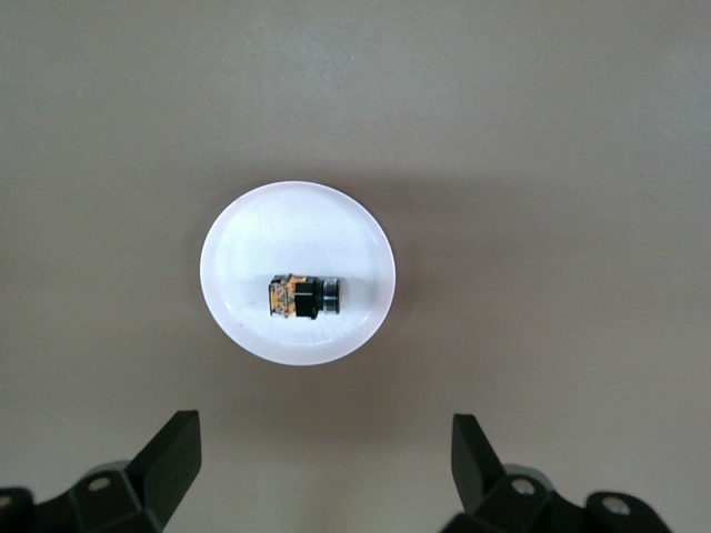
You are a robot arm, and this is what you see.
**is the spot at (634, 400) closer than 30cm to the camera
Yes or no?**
No.

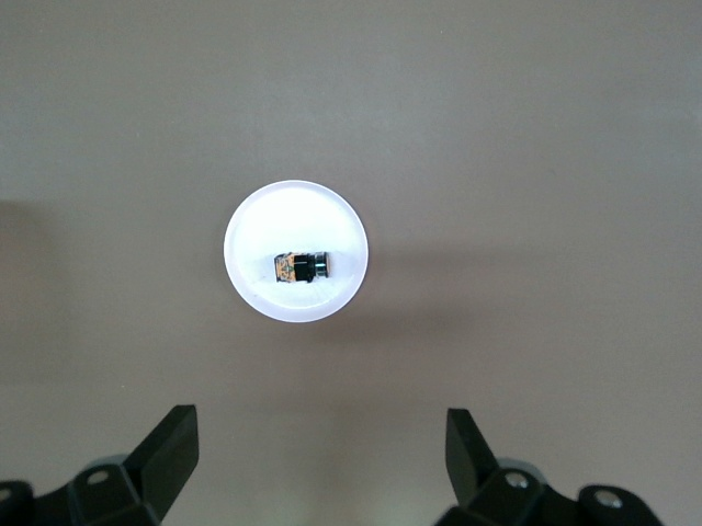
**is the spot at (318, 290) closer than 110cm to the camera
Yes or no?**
Yes.

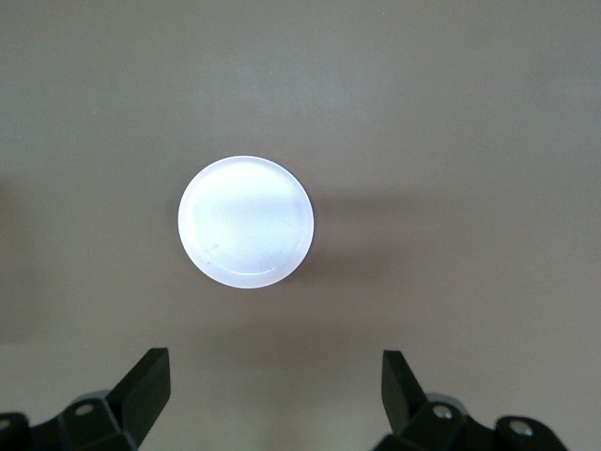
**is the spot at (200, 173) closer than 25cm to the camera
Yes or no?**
No.

